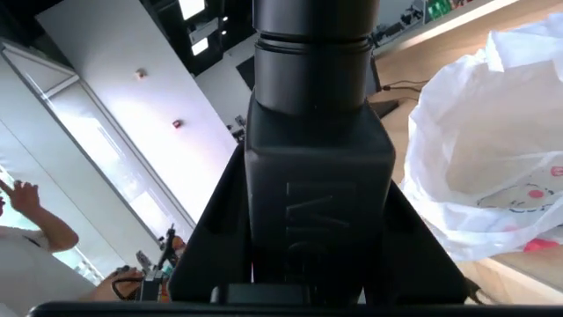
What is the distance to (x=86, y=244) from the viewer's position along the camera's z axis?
240.8 centimetres

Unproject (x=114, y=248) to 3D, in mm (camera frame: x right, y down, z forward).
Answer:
(-1438, 790, 2488)

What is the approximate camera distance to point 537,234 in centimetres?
25.9

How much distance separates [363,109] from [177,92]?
3764mm

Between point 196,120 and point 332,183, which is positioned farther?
point 196,120

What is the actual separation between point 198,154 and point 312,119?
3754 millimetres

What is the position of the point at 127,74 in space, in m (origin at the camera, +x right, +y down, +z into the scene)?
(-1.806, -0.992, 3.398)

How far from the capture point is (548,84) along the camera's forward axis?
374 millimetres

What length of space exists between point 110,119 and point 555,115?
3887 mm

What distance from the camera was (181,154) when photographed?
11.934ft

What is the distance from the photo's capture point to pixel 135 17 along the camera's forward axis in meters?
3.322

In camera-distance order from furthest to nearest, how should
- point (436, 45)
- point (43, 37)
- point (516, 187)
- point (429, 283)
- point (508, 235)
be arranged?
point (43, 37)
point (436, 45)
point (516, 187)
point (508, 235)
point (429, 283)

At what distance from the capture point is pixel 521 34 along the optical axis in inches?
11.60

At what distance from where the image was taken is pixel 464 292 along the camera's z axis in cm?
6.5

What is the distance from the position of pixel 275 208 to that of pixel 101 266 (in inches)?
117.10

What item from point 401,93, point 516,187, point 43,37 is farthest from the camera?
point 43,37

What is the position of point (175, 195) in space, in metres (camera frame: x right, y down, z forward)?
(-1.343, 0.477, 3.690)

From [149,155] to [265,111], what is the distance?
3846mm

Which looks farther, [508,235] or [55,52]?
[55,52]

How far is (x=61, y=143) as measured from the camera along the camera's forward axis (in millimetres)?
2298

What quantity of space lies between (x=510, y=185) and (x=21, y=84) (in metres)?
2.977

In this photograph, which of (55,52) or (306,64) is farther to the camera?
(55,52)

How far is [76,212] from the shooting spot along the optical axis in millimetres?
2365
